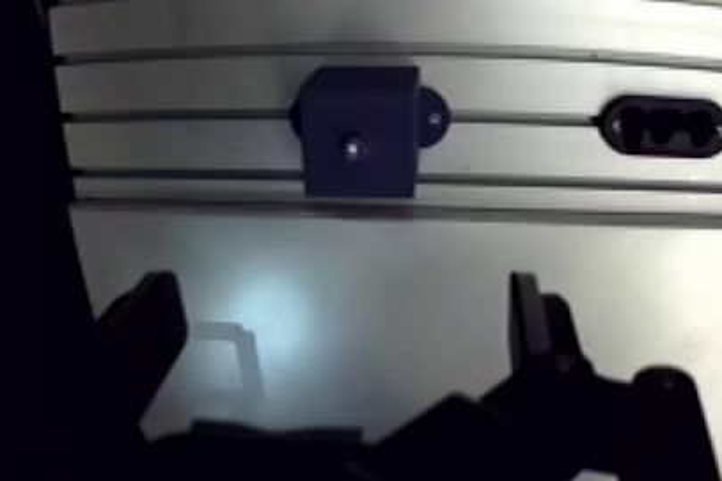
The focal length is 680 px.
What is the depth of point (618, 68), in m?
0.486
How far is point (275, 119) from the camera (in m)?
0.504
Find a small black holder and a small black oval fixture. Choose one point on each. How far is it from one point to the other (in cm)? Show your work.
Small black holder: at (368, 116), depth ~ 43.1 cm
Small black oval fixture: at (650, 125), depth ~ 48.4 cm
Offset across the image ~ 19.8 cm
Depth offset = 48.4 - 43.1 = 5.3 cm
Distance = sqrt(offset across the image**2 + depth offset**2) = sqrt(19.8**2 + 5.3**2) = 20.5 cm
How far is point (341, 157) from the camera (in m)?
0.441
